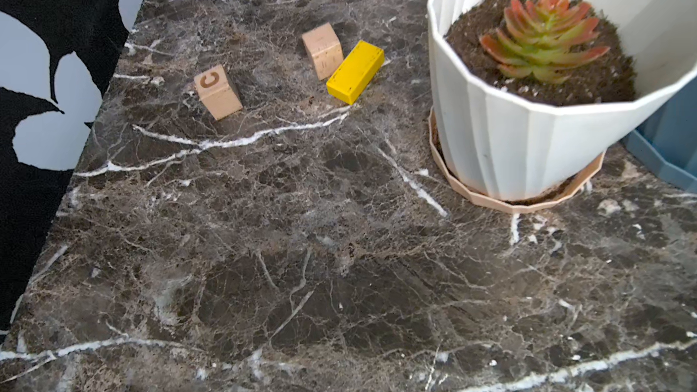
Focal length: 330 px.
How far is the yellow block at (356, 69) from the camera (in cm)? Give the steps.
Physical size ≈ 6.2 cm
Edges: (336, 97), (374, 46)
Size in pixels = √((374 - 336)² + (97 - 46)²) = 64 px
Distance from the camera = focal length × physical size / size in pixels = 330 × 6.2 / 64 = 32.0 cm
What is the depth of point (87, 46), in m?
0.40
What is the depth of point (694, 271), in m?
0.23
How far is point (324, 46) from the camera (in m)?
0.31
